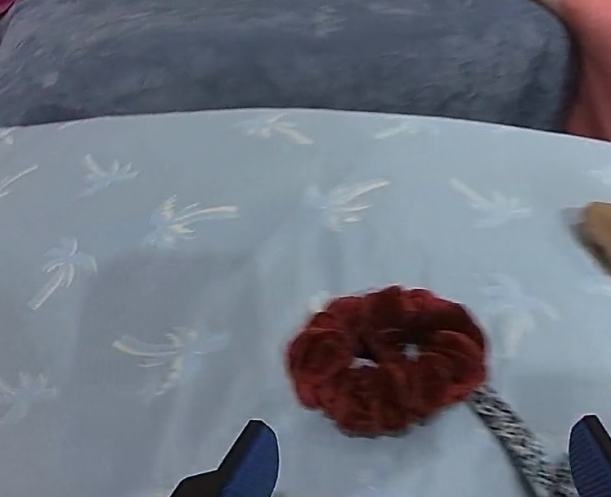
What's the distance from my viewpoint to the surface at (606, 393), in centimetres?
20.6 centimetres.
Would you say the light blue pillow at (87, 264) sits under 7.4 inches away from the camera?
No.
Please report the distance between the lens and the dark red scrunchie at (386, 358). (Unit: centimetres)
20.1 centimetres.
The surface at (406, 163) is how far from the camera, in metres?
0.316 metres.
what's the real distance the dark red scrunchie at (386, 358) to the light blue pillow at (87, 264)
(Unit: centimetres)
17.6 centimetres.
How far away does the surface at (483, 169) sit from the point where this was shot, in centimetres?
31.3 centimetres.
